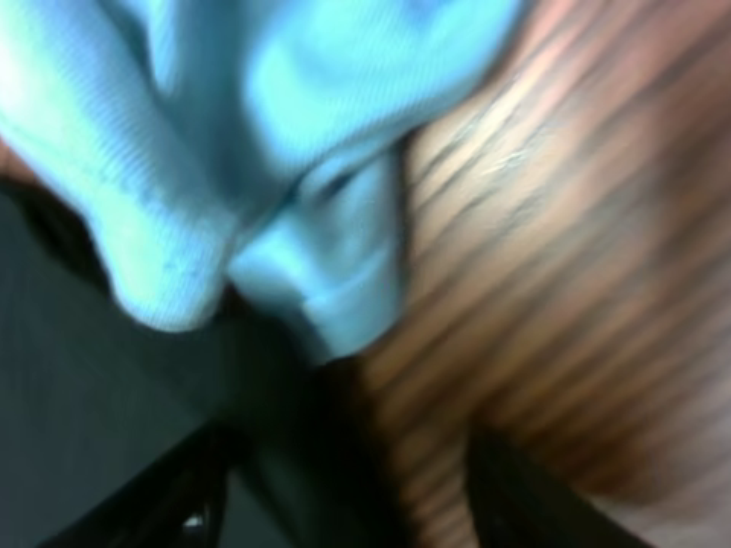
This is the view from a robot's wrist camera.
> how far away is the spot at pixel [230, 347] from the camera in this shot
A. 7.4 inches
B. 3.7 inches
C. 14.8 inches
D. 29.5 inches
B
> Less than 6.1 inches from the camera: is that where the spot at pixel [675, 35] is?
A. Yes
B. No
A
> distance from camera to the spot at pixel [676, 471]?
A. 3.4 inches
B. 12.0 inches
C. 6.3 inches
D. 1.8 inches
A
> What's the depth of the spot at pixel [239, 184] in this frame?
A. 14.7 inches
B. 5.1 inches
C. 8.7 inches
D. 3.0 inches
D
